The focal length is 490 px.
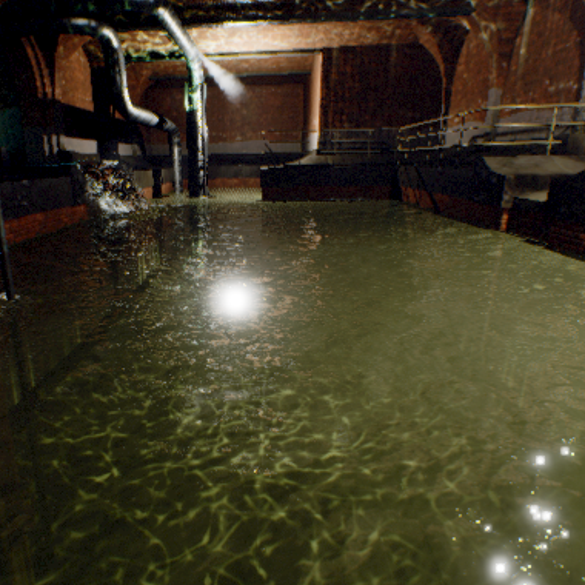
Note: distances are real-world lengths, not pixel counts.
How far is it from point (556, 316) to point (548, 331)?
340mm

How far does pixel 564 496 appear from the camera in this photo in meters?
7.85

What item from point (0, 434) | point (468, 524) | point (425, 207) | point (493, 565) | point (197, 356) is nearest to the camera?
point (0, 434)

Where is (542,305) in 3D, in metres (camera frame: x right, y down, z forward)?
(4.26, 0.27, 9.39)

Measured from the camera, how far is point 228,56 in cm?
2034

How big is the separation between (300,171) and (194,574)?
603 inches

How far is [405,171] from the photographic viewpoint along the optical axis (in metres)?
18.1

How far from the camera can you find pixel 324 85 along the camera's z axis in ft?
68.2

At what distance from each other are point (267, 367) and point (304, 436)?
3411 mm

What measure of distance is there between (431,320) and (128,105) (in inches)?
461

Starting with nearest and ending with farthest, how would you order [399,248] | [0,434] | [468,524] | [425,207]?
[0,434], [468,524], [425,207], [399,248]

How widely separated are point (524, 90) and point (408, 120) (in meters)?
6.45

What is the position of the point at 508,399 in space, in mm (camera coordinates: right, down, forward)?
(4141, 2140, 10323)

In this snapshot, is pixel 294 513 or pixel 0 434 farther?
pixel 294 513

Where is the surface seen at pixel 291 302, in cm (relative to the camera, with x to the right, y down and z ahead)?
(-15, 43, 1925)

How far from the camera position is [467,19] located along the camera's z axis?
54.6 ft

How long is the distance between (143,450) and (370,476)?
14.3ft

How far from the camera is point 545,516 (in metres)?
7.64

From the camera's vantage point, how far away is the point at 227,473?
8.84 metres

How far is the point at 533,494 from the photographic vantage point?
8.08 metres

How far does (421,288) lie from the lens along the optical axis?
53.2ft

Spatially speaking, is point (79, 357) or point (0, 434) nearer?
point (0, 434)

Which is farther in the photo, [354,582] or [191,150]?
[191,150]
